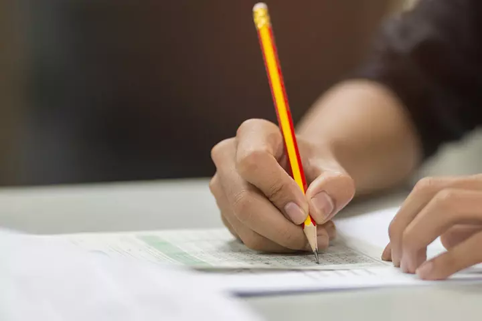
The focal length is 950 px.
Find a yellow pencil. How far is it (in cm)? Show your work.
Position in the image: (283, 111)
Edge pixels: (259, 5), (317, 261)
Size in the image = √((317 − 259)² + (261 − 5)²) = 262 px
Actual size ≈ 17.3 cm
Distance = focal length × actual size / size in the image = 950 × 17.3 / 262 = 62.7 cm
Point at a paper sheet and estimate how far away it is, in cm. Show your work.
Position in the image: (218, 250)
Edge pixels: (63, 237), (384, 263)
Size in the image = √((384 − 63)² + (263 − 237)²) = 322 px
Actual size ≈ 20.9 cm
Distance = focal length × actual size / size in the image = 950 × 20.9 / 322 = 61.7 cm
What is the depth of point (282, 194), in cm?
59.8
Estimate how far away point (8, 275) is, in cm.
51.2
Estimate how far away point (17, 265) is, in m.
0.525
